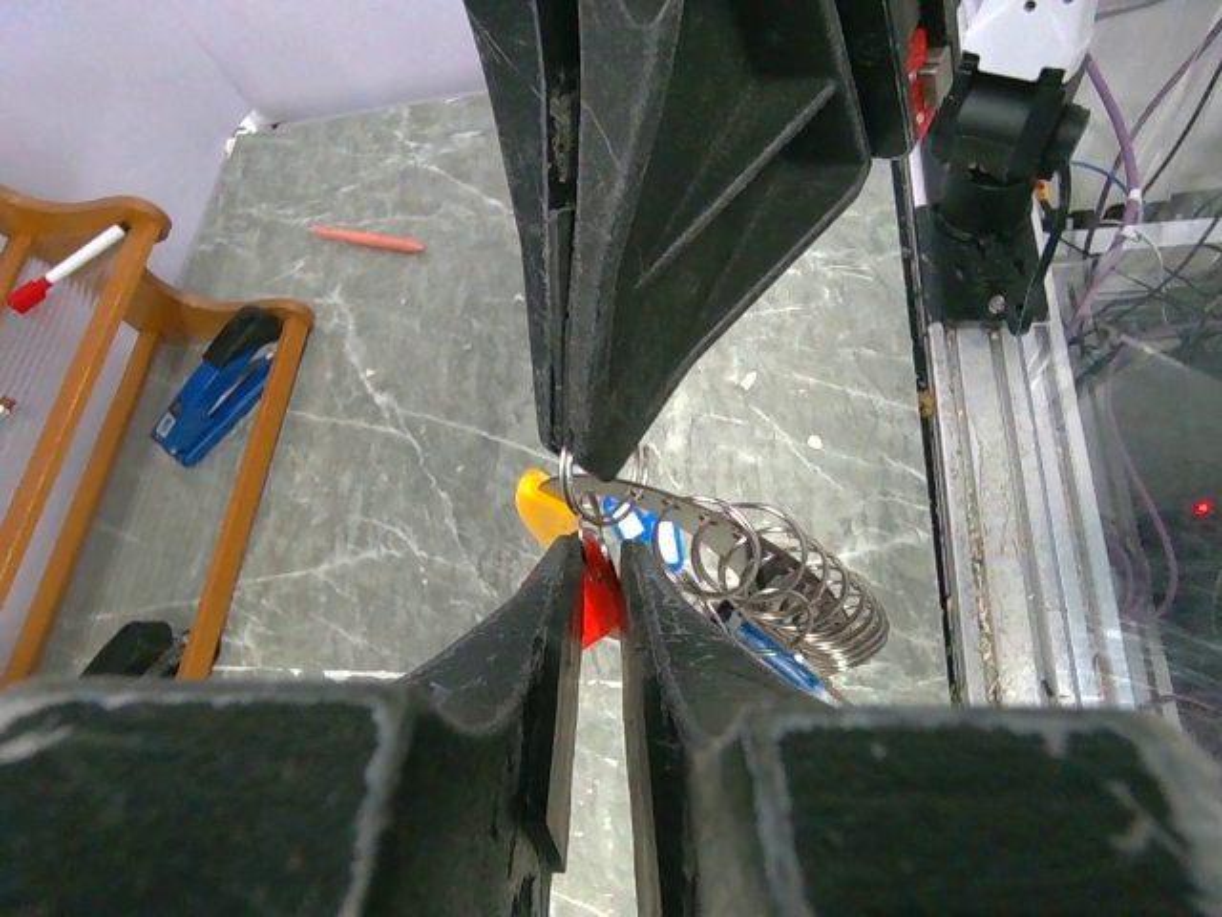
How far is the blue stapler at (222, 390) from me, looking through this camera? 651 mm.
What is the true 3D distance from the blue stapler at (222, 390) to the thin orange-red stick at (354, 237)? 199 mm.
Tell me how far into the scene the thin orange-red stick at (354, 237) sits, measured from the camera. 733 mm.
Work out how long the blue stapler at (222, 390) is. 149 mm.
